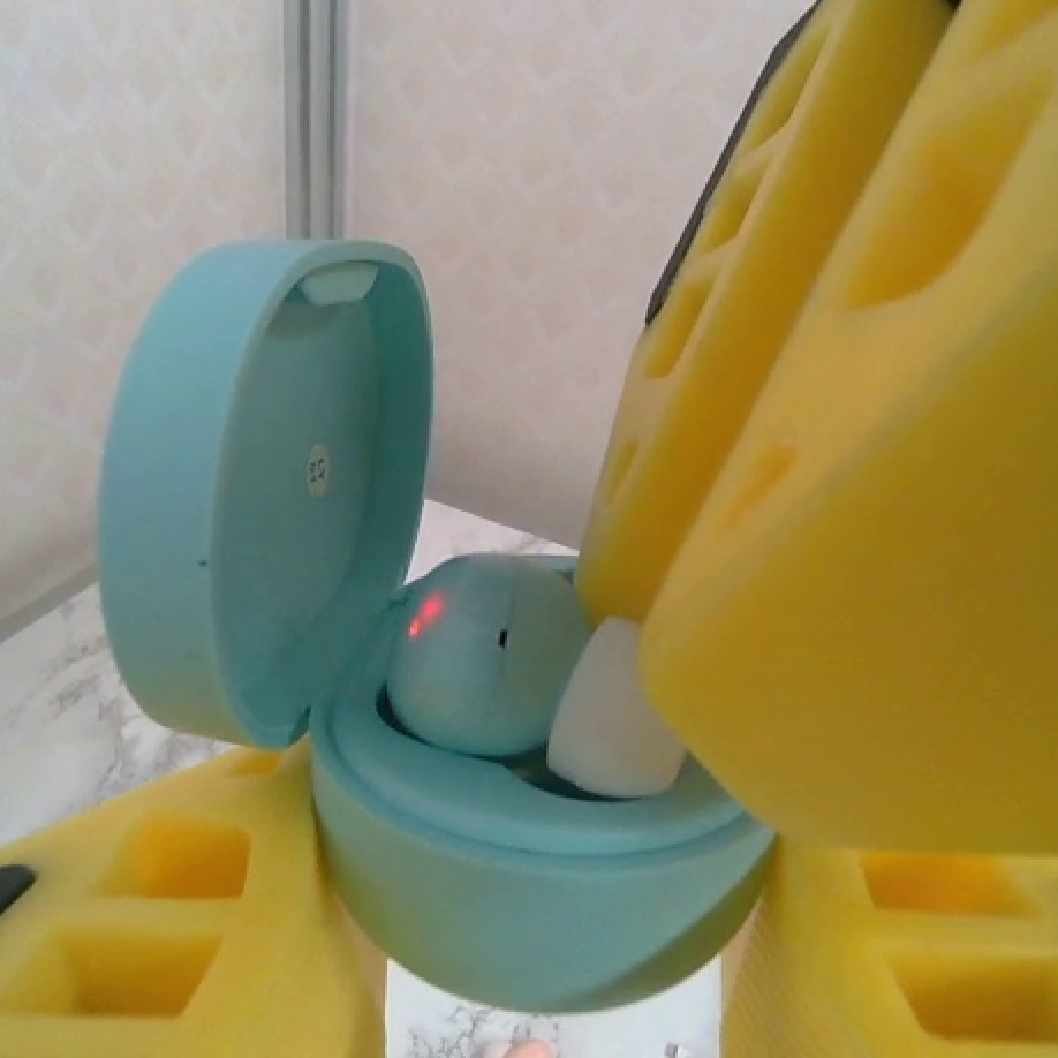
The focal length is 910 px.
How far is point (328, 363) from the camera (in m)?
0.090
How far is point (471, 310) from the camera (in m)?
0.740
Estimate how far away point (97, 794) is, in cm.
46.2
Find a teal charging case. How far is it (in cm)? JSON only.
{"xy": [268, 434], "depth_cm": 7.7}
